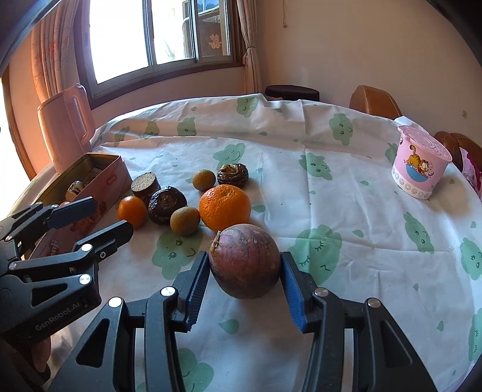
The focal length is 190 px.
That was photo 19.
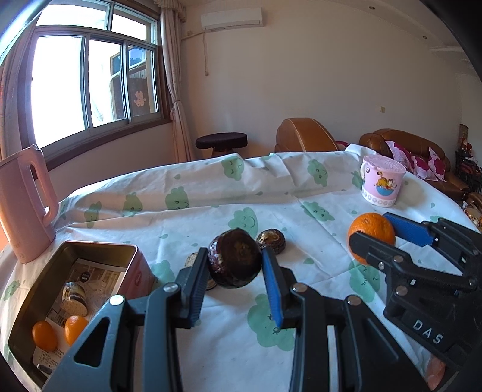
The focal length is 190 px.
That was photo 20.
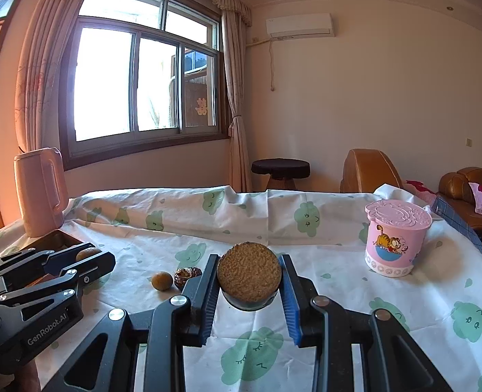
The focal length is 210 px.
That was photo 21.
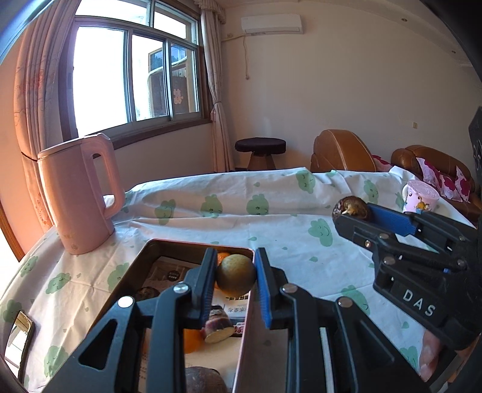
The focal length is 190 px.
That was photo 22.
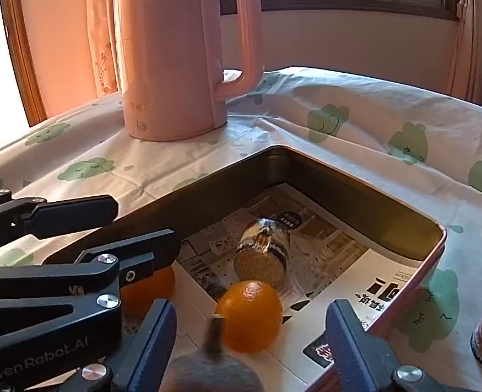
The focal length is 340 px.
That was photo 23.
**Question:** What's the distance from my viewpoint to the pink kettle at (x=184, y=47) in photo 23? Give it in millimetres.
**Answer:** 349 millimetres.

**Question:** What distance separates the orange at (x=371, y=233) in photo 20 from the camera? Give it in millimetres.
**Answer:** 111 millimetres.

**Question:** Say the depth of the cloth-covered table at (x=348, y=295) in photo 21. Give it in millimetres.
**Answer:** 205 millimetres.

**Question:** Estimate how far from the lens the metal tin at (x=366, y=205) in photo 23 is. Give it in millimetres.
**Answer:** 218 millimetres.

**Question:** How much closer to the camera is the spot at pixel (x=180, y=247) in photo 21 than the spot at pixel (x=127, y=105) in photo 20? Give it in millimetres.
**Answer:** 1010 millimetres.

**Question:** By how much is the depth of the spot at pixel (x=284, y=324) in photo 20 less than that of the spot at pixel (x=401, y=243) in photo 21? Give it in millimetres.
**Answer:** 136 millimetres.

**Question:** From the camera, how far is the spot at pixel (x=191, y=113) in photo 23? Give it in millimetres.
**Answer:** 390 millimetres.

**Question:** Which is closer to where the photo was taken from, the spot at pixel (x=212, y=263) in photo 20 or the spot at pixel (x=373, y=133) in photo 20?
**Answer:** The spot at pixel (x=212, y=263) in photo 20.

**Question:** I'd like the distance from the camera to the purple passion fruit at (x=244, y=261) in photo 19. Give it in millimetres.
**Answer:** 96 millimetres.

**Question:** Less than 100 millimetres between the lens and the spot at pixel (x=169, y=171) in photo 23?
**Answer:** No.

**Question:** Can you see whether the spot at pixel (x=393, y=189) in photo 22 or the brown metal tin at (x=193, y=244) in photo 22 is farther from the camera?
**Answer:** The spot at pixel (x=393, y=189) in photo 22.

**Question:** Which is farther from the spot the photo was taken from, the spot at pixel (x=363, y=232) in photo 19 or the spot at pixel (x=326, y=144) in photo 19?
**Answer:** The spot at pixel (x=326, y=144) in photo 19.

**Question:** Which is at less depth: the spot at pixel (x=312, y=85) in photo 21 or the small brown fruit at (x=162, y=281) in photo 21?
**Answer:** The small brown fruit at (x=162, y=281) in photo 21.

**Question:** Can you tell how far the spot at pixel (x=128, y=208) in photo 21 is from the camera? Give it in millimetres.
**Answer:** 408 millimetres.

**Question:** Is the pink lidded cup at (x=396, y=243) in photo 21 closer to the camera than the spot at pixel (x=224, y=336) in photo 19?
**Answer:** No.

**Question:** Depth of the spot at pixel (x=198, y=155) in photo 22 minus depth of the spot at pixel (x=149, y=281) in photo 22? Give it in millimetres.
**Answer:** 1782 millimetres.

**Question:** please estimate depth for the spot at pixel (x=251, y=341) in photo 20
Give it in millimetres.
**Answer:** 126 millimetres.

